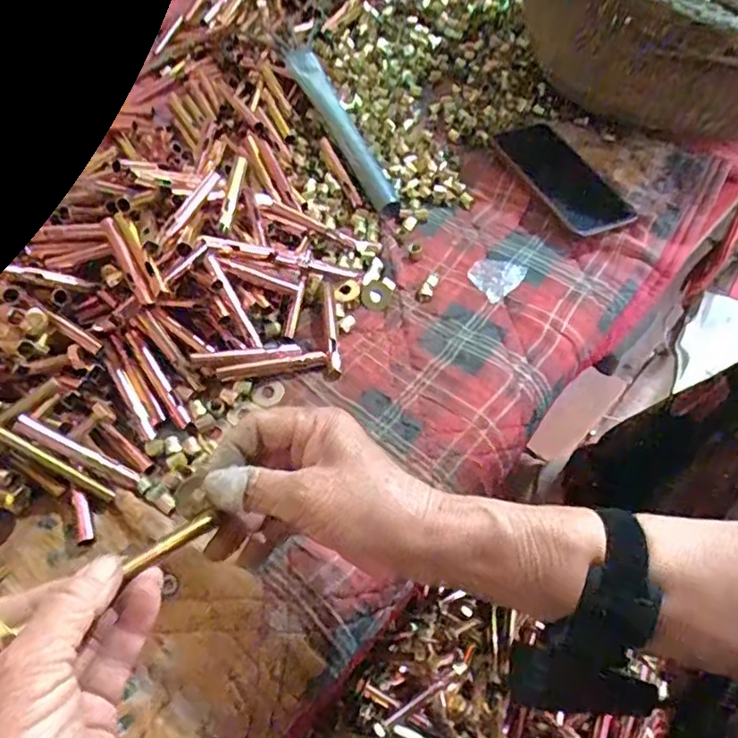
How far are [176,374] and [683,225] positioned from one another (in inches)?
19.09

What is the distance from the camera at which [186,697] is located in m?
0.327

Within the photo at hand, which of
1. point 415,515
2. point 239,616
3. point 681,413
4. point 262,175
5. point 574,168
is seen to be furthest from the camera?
point 574,168

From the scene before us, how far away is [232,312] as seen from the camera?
17.98 inches

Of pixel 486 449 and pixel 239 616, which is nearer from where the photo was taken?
pixel 239 616

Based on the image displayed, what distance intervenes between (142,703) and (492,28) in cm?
78.8

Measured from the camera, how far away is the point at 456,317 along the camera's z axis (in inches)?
19.58

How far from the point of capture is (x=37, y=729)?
203 millimetres

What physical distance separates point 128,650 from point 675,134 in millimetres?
670

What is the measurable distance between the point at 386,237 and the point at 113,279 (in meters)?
0.241

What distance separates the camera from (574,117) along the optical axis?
2.122 feet

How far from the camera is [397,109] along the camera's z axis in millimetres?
643

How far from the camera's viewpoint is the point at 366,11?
687mm

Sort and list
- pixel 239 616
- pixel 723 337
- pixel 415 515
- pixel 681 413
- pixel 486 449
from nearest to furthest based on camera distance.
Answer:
pixel 415 515 → pixel 239 616 → pixel 486 449 → pixel 681 413 → pixel 723 337

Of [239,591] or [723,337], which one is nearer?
[239,591]

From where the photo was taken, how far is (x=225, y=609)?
35.3 cm

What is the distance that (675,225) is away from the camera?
570 mm

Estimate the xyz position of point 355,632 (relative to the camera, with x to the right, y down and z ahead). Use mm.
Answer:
(-9, 167, 376)

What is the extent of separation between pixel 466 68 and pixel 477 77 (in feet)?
0.099

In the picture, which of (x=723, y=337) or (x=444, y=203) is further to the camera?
(x=723, y=337)

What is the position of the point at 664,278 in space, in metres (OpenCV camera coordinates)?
(0.261, -0.080, 0.522)

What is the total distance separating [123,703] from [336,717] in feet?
0.784

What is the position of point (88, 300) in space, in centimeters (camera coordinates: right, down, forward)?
(-21.2, -5.2, 44.7)
